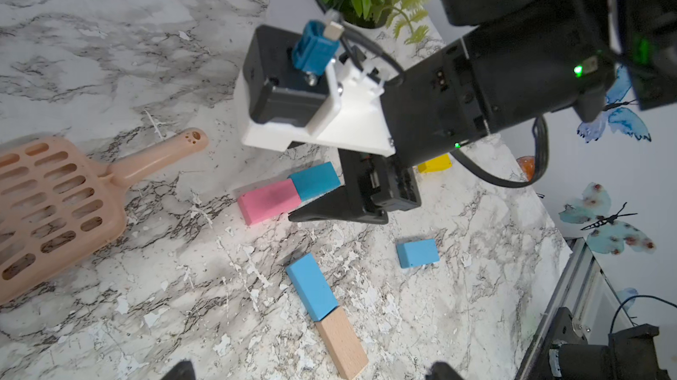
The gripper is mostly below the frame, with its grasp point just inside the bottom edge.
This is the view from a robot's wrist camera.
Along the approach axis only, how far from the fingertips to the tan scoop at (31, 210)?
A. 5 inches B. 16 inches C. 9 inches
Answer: A
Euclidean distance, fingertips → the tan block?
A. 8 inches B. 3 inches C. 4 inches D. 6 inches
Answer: A
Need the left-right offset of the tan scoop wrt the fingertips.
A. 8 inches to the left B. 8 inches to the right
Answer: A
